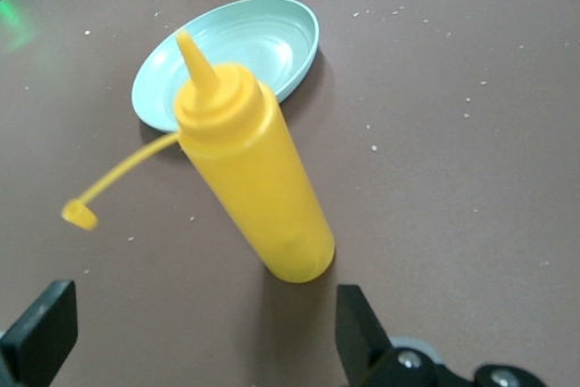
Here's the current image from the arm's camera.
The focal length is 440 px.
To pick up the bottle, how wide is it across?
4.5 cm

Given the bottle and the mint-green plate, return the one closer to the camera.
the bottle

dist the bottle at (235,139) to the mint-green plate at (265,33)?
31.3 cm

